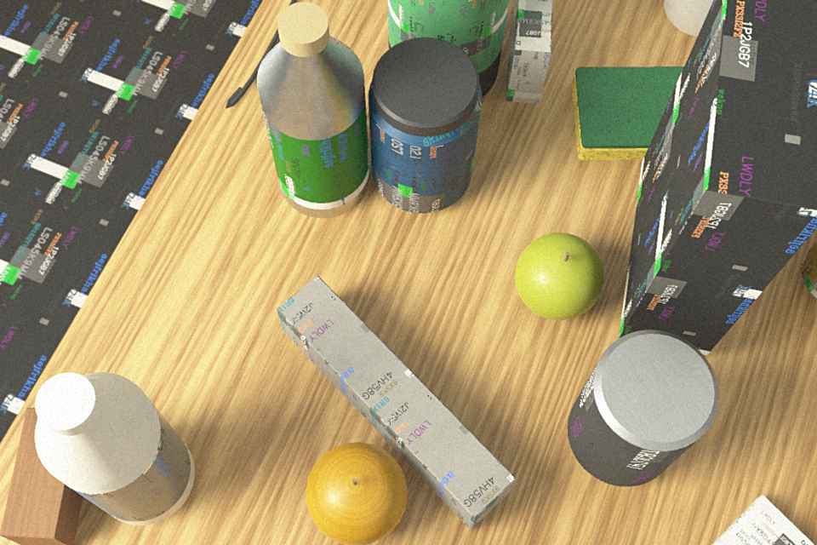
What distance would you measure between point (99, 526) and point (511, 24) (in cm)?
48.4

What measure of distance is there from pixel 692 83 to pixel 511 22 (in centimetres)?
23.8

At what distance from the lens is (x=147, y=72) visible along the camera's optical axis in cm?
177.9

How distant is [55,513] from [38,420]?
0.10 m

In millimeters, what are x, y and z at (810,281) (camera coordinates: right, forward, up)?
(288, 726, -6)

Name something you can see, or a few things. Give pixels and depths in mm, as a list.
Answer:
- box [396,402]: 657 mm
- can [642,408]: 589 mm

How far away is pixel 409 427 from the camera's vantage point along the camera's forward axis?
651mm

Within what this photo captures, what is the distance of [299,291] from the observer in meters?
0.69

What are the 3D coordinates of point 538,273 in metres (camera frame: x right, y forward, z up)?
(0.088, 0.686, -0.001)

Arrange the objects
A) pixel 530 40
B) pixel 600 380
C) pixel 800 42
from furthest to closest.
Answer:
pixel 530 40, pixel 600 380, pixel 800 42

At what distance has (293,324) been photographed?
67.8 cm

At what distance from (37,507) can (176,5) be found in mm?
1372

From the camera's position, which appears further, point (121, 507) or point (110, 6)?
point (110, 6)

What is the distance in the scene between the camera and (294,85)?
62.2 centimetres

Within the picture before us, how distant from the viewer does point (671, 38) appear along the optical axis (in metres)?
0.82

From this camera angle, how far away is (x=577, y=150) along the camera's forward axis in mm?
781

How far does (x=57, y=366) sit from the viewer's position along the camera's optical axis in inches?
27.97

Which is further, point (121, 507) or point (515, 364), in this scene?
point (515, 364)
